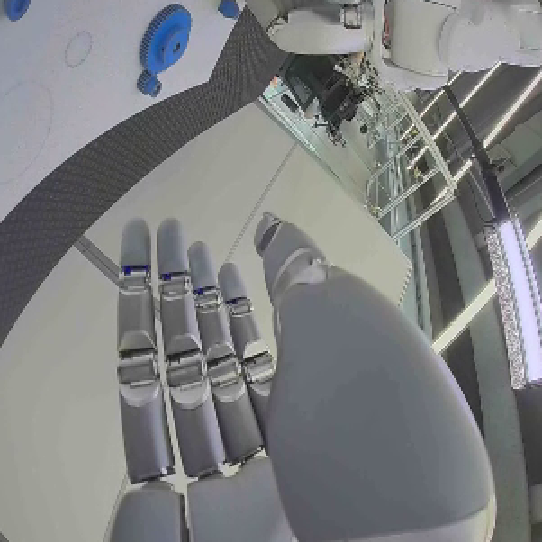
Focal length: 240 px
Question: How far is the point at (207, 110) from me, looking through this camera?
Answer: The point at (207, 110) sits about 18.3 inches away.

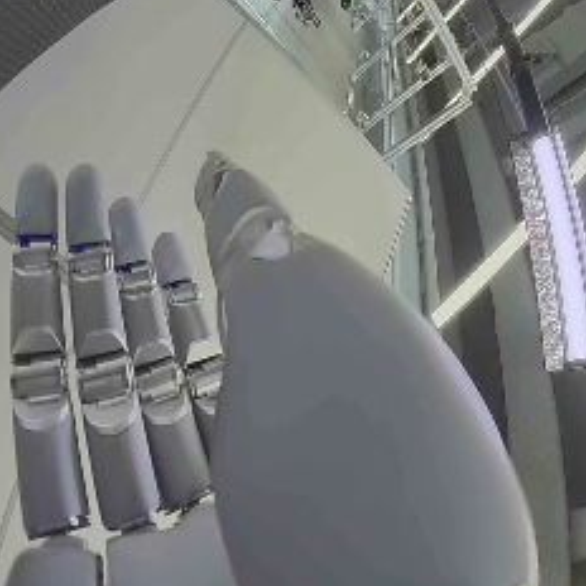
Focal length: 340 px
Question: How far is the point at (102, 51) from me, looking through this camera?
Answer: The point at (102, 51) sits about 37.4 inches away.

